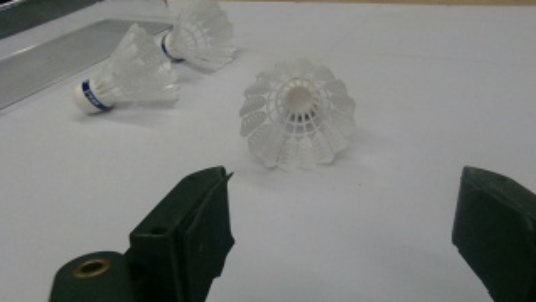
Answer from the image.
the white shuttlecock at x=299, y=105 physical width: 6 centimeters.
